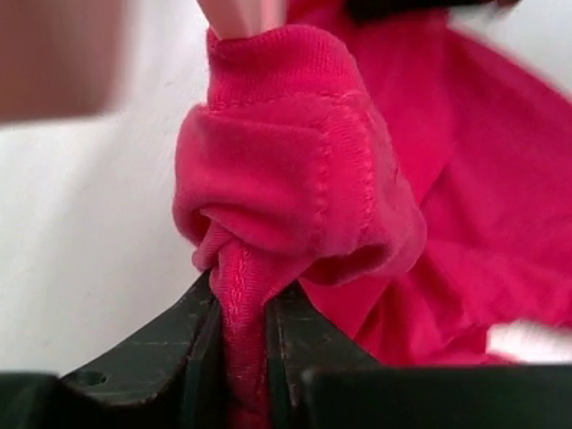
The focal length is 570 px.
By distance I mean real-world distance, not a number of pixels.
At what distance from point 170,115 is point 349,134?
0.261 meters

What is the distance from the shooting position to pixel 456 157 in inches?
12.77

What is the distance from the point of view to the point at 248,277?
0.108 metres

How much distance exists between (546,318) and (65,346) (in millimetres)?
278

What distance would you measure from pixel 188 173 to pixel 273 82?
0.025m

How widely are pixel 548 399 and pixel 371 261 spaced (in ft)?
0.321

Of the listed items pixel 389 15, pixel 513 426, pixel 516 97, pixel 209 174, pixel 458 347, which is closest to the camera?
pixel 513 426

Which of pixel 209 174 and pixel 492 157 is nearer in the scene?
pixel 209 174

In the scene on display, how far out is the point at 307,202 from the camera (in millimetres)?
101

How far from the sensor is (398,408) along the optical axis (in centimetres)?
3.2

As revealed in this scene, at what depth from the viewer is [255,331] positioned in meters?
0.108

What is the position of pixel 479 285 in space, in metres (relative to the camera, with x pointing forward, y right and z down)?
(0.305, 0.104, 0.038)

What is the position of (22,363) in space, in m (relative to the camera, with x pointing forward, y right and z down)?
(0.333, -0.158, 0.089)

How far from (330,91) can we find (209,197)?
31 mm

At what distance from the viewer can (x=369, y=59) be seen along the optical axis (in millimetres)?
315

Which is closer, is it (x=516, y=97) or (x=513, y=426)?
(x=513, y=426)

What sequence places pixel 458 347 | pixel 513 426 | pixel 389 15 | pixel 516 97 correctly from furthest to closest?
pixel 516 97 → pixel 458 347 → pixel 389 15 → pixel 513 426

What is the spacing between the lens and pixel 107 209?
0.341 meters

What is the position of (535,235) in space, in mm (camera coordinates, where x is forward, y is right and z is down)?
(319, 140, 12)

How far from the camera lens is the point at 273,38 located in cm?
10.4

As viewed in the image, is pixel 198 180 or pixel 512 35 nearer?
pixel 198 180

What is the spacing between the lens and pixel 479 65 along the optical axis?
333 millimetres

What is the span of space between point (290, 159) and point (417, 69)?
245 millimetres
